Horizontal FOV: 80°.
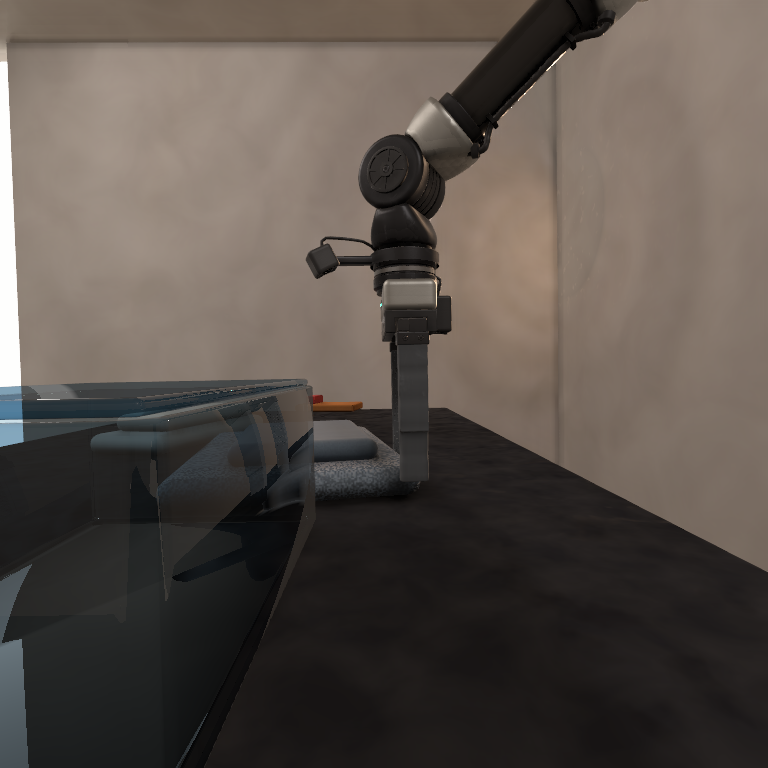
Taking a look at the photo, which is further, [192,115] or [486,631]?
[192,115]

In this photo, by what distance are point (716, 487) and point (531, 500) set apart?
4.360ft

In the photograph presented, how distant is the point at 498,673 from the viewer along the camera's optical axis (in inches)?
7.17

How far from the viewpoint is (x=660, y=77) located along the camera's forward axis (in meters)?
1.624

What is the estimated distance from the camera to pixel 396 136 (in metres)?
0.427

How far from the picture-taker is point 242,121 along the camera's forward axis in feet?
8.168

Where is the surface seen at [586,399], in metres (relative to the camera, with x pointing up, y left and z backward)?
(-0.075, -0.985, -2.237)

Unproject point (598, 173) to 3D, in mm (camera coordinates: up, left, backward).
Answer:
(950, -968, -2077)

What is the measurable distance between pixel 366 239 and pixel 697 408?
1.753 meters

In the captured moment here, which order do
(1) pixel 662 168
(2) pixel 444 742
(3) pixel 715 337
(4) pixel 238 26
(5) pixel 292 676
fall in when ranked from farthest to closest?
(4) pixel 238 26 → (1) pixel 662 168 → (3) pixel 715 337 → (5) pixel 292 676 → (2) pixel 444 742

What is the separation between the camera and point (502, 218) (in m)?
2.538

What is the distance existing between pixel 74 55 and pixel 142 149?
0.604 m

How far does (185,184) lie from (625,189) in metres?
2.167

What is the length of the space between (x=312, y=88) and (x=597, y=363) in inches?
81.55

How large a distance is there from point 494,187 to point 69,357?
2503mm

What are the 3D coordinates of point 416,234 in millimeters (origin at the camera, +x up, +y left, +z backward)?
(141, -31, -433)

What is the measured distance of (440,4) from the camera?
7.371 ft

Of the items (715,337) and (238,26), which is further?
(238,26)

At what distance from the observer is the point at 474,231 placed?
2537 mm

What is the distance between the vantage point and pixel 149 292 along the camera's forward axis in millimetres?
2505

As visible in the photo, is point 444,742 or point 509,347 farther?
point 509,347

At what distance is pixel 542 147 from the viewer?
2532 millimetres

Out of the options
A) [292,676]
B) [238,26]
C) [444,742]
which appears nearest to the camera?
[444,742]
